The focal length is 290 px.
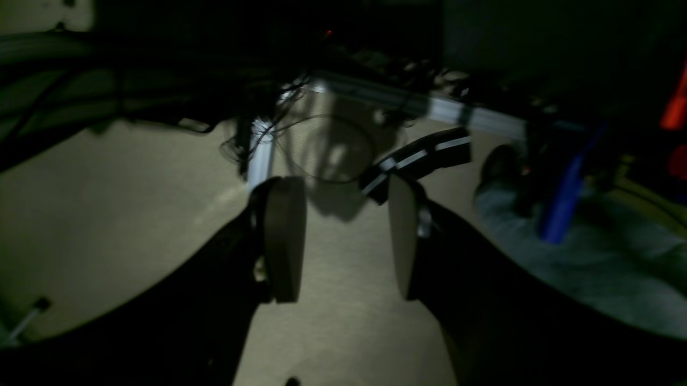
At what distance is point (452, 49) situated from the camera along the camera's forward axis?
0.20m

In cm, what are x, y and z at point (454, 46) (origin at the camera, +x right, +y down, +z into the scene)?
(7.3, -9.8, 19.5)

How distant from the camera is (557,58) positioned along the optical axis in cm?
19.6

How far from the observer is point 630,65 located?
19.7 cm

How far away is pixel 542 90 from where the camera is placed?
20.9cm

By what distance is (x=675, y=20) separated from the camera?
176 mm

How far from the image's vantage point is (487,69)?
20.3 centimetres

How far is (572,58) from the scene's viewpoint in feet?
0.64

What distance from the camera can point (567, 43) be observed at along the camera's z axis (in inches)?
7.52

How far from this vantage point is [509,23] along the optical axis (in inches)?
7.34

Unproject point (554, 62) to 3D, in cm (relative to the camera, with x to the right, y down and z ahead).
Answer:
(14.2, -8.9, 19.8)

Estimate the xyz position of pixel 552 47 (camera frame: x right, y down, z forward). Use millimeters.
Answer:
(137, -96, 193)
